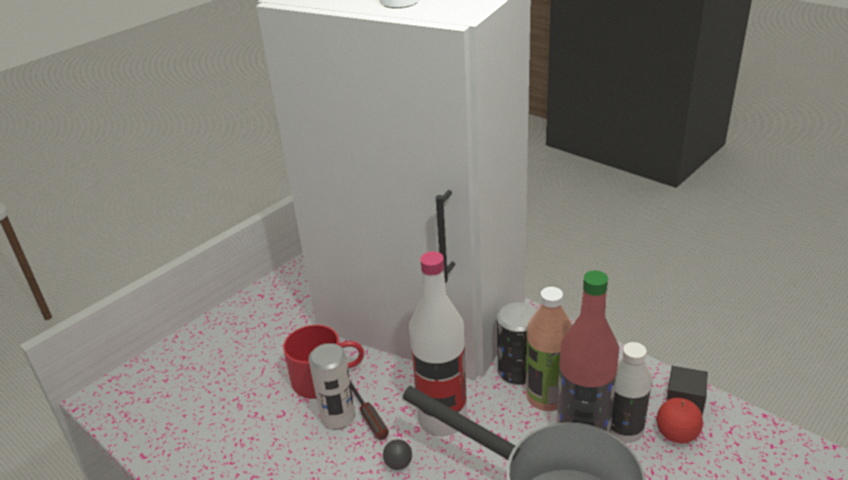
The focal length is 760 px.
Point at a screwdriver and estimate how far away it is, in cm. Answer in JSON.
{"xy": [371, 417], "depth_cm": 114.5}
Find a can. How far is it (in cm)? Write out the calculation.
Pixel: (332, 386)
Edge pixels: (315, 389), (350, 383)
Size in pixels = sqrt((350 - 315)^2 + (389 - 383)^2) = 36 px
Physical size ≈ 5.2 cm
Depth = focal length * physical size / size in pixels = 760 * 5.2 / 36 = 109.8 cm
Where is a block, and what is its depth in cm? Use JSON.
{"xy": [688, 385], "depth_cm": 111.6}
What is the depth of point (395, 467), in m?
1.067
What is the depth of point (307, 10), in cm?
98.4
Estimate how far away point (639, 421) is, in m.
1.079
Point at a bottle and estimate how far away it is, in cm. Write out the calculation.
Pixel: (631, 394)
Edge pixels: (615, 390), (649, 394)
Size in pixels = sqrt((649 - 615)^2 + (394 - 390)^2) = 34 px
Physical size ≈ 4.8 cm
Depth = focal length * physical size / size in pixels = 760 * 4.8 / 34 = 107.3 cm
